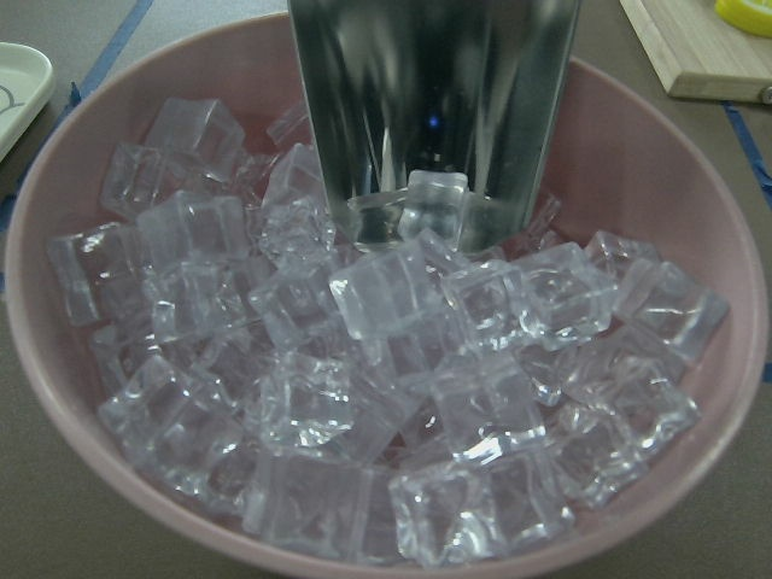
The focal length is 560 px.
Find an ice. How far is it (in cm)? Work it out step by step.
Pixel: (660, 300)
Opposite edges: (625, 276), (712, 333)
Span in pixels = √((712 - 625)² + (333 - 276)²) = 104 px
Real span ≈ 3.4 cm
Depth = focal length × real span / span in pixels = 560 × 3.4 / 104 = 18.3 cm
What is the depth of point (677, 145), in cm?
18.4
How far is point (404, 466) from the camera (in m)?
0.158
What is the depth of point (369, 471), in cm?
14.7
